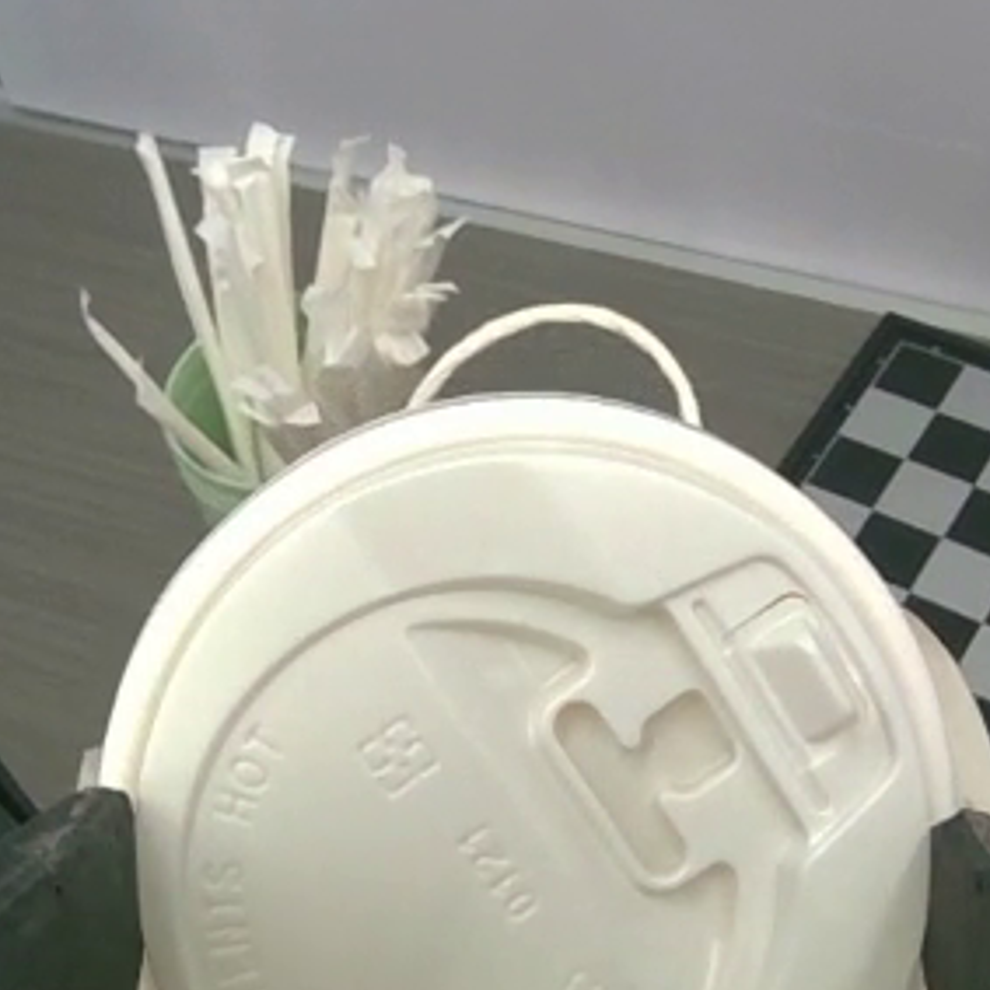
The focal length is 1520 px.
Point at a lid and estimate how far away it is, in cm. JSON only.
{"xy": [533, 760], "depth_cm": 14.5}
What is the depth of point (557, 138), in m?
0.843
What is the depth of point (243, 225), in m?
0.581
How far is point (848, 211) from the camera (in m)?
0.806
